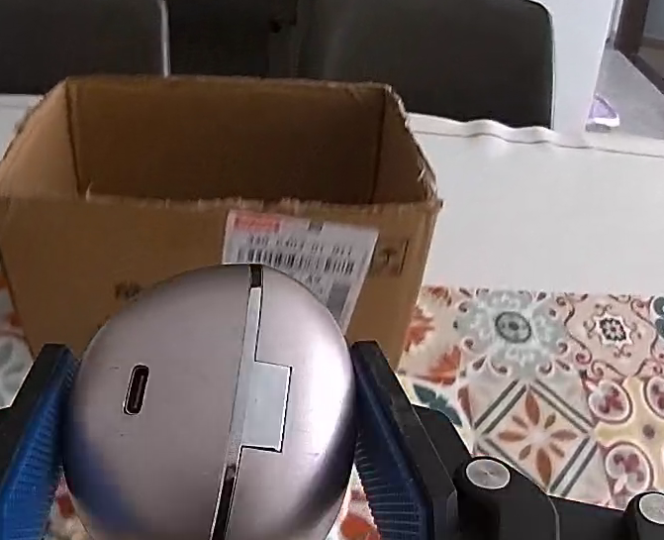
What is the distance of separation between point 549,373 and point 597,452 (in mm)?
73

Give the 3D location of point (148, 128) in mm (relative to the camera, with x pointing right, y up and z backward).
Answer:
(-128, 99, -408)

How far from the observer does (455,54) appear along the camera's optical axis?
836mm

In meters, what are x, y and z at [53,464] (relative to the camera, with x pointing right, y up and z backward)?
(-0.046, -0.034, -0.093)

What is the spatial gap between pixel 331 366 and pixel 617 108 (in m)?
3.04

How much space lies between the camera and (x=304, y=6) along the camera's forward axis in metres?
1.64

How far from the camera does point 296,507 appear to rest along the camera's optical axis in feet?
0.29

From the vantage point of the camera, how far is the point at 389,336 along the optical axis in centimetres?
35.0

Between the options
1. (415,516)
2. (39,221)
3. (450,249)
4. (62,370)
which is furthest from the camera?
(450,249)

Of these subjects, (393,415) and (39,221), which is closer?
(393,415)

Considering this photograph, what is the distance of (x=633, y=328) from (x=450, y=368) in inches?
6.96

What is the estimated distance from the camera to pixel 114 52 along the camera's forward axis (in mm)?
715

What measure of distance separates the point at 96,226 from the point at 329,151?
194 mm

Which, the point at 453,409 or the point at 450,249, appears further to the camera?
the point at 450,249

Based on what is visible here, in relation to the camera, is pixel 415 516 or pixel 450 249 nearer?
pixel 415 516

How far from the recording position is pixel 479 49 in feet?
2.73

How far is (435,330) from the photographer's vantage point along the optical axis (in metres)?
0.45

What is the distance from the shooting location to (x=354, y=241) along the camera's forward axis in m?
0.30

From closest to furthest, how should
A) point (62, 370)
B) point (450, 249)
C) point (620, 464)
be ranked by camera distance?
point (62, 370) → point (620, 464) → point (450, 249)

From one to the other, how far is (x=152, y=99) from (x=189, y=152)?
0.157 feet

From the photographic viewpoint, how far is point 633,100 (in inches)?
109.24

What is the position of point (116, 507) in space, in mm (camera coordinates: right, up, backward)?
(-31, -38, -85)

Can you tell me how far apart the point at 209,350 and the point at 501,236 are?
1.586ft
